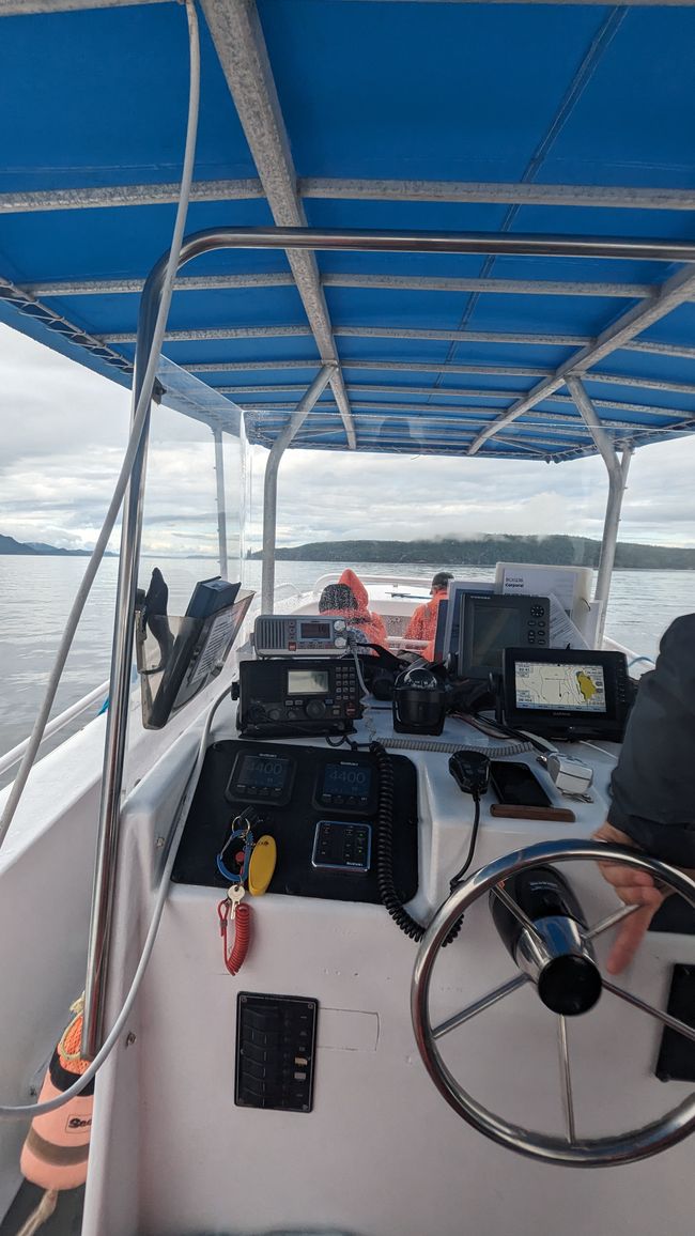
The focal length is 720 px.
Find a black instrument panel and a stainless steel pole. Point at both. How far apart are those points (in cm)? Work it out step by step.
Black instrument panel: at (298, 816), depth ≈ 94.9 cm
Stainless steel pole: at (112, 728), depth ≈ 77.1 cm
Difference in the image plane ≈ 23.6 cm
Depth difference = 94.9 − 77.1 = 17.8 cm
Total distance = √(difference in the image plane² + depth difference²) = √(23.6² + 17.8²) = 29.6 cm
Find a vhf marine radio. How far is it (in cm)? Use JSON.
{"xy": [297, 696], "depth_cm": 106.0}
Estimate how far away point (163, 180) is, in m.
1.296
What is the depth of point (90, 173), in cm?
125.9
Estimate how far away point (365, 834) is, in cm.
92.3
